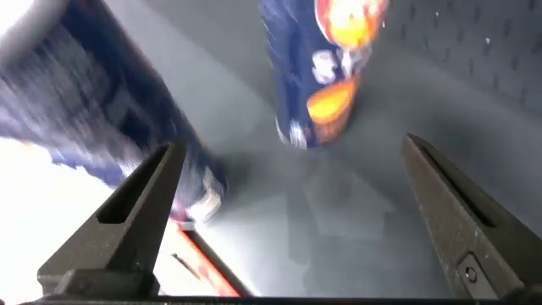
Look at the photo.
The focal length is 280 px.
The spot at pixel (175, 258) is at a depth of 237 millimeters.
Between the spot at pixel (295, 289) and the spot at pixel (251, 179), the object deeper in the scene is the spot at pixel (251, 179).
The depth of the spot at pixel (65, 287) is 63 millimeters.
